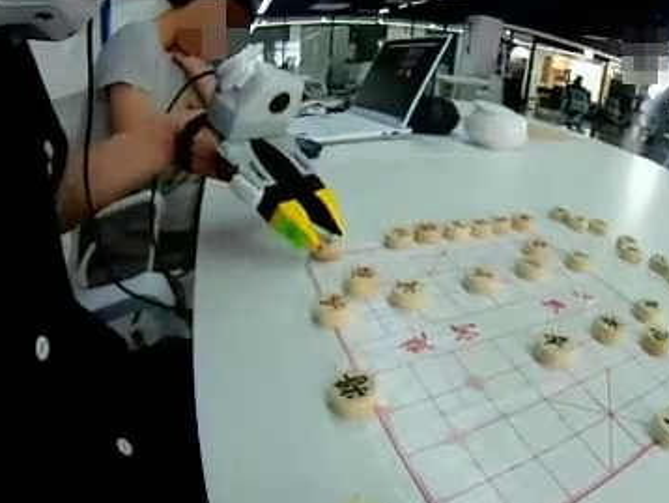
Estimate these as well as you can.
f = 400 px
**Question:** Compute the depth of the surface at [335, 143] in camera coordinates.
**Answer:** Approximately 79.4 centimeters.

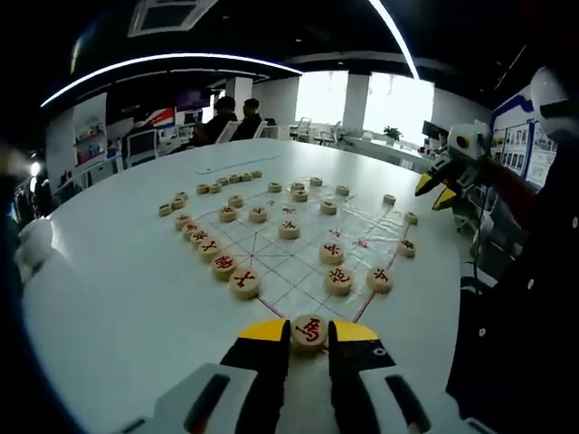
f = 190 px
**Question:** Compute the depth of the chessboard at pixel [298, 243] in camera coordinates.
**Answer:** Approximately 22.2 centimeters.

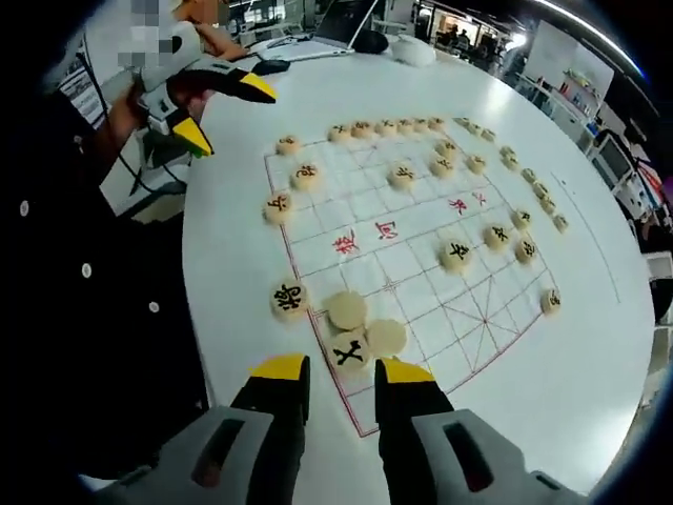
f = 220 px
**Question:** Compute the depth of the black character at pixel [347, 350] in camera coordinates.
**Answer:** Approximately 12.9 centimeters.

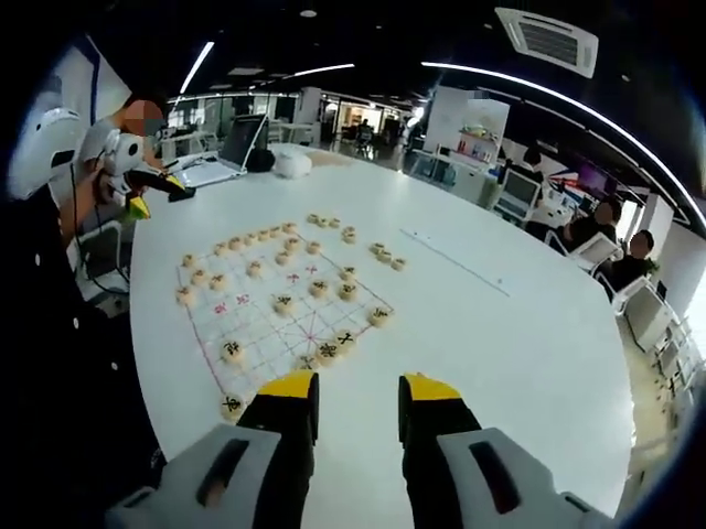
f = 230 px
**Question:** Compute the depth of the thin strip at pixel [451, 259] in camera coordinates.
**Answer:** Approximately 48.1 centimeters.

